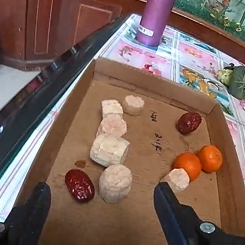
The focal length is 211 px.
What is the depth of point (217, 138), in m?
0.264
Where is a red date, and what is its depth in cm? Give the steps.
Location: (80, 185)
Edge pixels: (71, 169), (87, 201)
Size in the image = sqrt((87 - 71)^2 + (201 - 169)^2) = 36 px
Physical size: about 3.1 cm
Distance from the camera = focal length * physical size / size in the image = 211 * 3.1 / 36 = 18.2 cm
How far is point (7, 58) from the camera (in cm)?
145.3
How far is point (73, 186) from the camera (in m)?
0.170
